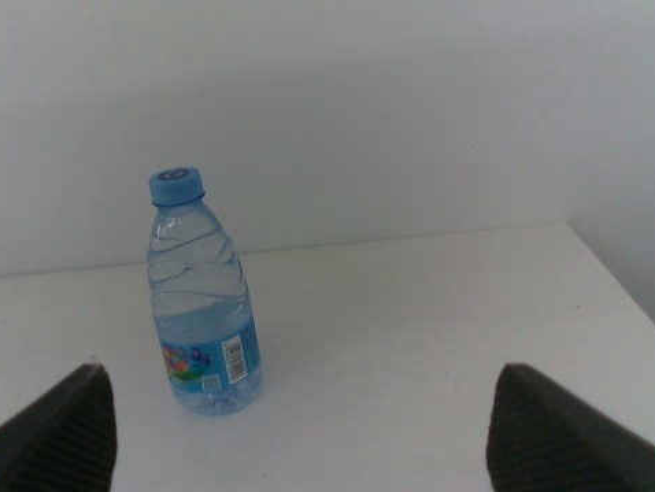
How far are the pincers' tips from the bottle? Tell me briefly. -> Straight-line range from the fingertips to the bottle: 10.6 inches.
